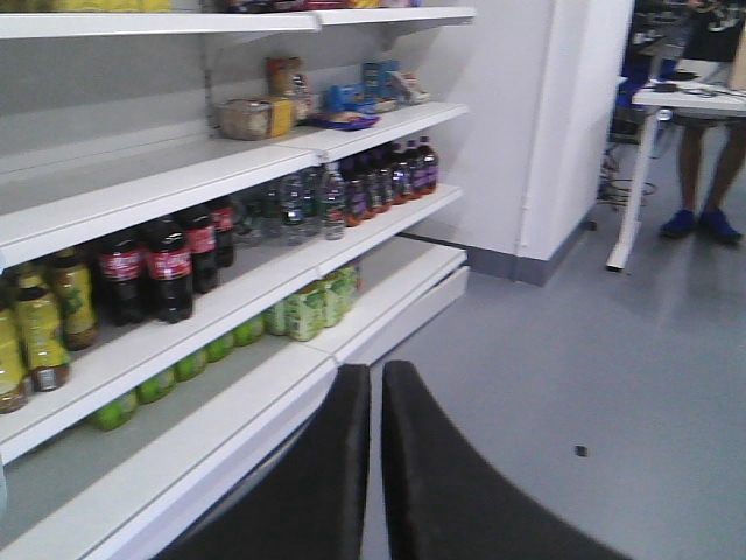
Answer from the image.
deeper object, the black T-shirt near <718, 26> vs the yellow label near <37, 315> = black T-shirt
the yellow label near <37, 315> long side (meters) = 0.112
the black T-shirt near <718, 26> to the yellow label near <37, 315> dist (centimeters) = 282.9
